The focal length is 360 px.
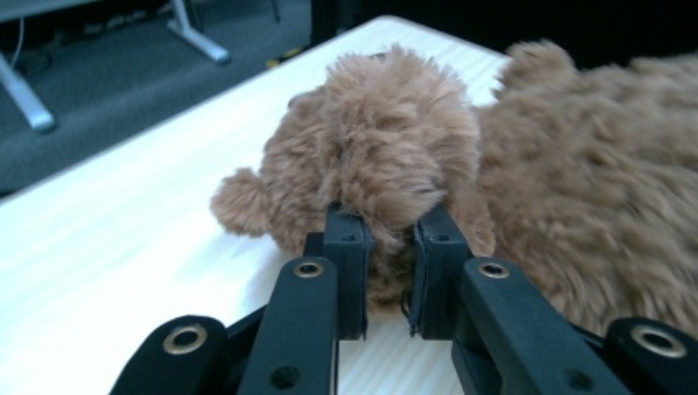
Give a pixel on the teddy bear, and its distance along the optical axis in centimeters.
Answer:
(395, 148), 9.4 centimeters

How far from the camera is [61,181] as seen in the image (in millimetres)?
292

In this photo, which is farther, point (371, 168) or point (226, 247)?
point (226, 247)

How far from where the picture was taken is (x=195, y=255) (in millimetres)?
249

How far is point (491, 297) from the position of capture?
64 millimetres

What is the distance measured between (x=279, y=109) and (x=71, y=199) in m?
0.195

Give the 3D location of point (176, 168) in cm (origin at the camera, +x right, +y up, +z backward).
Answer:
(-14.8, 2.5, -30.6)

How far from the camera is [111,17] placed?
1.870m

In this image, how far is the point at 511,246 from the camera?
125 millimetres

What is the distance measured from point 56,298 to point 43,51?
6.851 ft

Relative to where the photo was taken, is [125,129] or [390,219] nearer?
[390,219]

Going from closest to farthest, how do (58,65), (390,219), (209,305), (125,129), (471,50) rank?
1. (390,219)
2. (209,305)
3. (471,50)
4. (125,129)
5. (58,65)

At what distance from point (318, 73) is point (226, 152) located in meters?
0.160

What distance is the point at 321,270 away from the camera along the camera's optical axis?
0.071 meters

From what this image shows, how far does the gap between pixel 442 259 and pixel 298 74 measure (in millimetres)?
377

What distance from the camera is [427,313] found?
8.4 centimetres

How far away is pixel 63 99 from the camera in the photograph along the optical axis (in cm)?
144.7

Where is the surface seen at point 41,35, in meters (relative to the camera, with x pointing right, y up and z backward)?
(-1.457, 0.770, -1.685)
